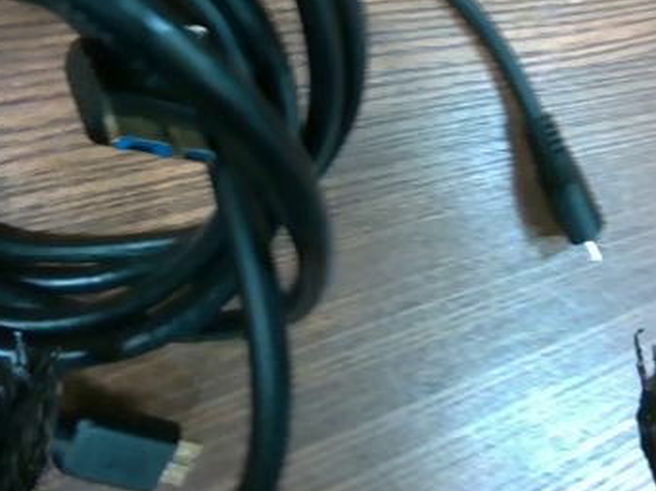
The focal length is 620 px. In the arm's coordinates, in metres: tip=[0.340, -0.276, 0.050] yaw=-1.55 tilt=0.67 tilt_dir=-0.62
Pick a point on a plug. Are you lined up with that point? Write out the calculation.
Plug: pixel (562, 181)
Where the gripper would land, going straight down: (253, 329)
Gap right in the image ≈ 0.091 m
Gap up in the image ≈ 0.037 m
Image right, in the arm's axes = (cos(yaw), sin(yaw)) = (cos(-1.55), sin(-1.55)) = (0.021, -1.000)
Image up, in the arm's axes = (-sin(yaw), cos(yaw)) = (1.000, 0.021)
Move = gap right · image right + gap up · image up = 0.091 · (0.021, -1.000) + 0.037 · (1.000, 0.021) = (0.039, -0.090) m
Target = tip + move = (0.340, -0.276) + (0.039, -0.090) = (0.379, -0.366) m
Length of the move = √(0.039² + (-0.090)²) = 0.098 m
Lined up (within 0.02 m)? 0.098 ≥ 0.02, so no
